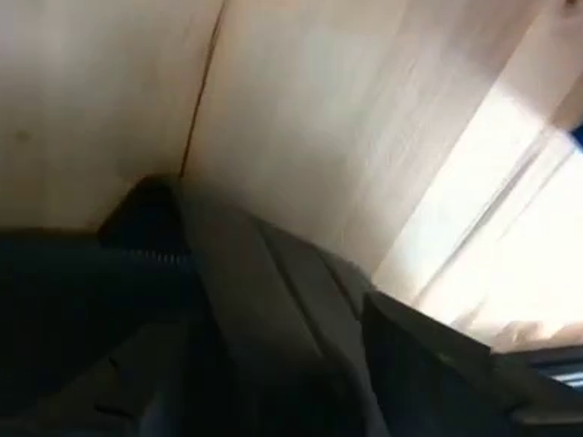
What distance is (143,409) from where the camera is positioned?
57mm

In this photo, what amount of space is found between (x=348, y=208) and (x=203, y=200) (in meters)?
0.053

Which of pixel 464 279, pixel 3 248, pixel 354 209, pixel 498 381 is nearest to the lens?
pixel 498 381

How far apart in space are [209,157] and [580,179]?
15.3cm

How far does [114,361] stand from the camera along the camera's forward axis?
0.222 ft

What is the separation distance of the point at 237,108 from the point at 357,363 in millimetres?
73

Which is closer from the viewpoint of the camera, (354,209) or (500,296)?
(354,209)

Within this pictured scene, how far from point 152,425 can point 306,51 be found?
10.0 cm

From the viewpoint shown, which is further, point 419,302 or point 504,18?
point 419,302

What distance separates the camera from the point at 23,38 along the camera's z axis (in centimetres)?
10.5

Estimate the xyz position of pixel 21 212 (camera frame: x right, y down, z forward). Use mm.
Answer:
(-79, -2, 135)

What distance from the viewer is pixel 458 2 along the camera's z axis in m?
0.132

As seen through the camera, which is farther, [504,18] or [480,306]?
[480,306]

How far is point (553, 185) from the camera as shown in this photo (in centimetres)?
20.0

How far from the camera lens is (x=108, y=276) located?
13.8cm

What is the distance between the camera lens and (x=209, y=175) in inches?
5.72

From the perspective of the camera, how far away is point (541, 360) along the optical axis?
1.020 ft

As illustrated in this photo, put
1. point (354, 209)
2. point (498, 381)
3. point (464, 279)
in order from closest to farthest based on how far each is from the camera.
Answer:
point (498, 381)
point (354, 209)
point (464, 279)

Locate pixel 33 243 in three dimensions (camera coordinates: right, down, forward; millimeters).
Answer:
(-76, 7, 136)

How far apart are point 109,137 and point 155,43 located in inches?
1.14

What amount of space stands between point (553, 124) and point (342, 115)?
8.2 centimetres

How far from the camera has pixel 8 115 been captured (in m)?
0.115

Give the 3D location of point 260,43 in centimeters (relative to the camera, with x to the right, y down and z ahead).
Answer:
(-0.8, -4.4, 12.3)
